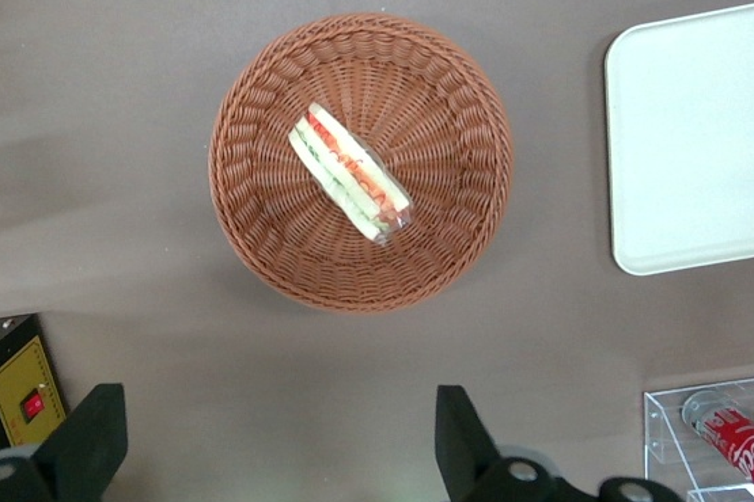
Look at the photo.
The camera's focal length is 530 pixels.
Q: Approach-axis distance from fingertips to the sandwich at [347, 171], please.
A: 32 centimetres along the approach axis.
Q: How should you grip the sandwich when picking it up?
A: Gently, without squashing it
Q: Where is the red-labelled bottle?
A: The red-labelled bottle is in the clear container.
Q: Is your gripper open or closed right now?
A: Open, with jaws apart
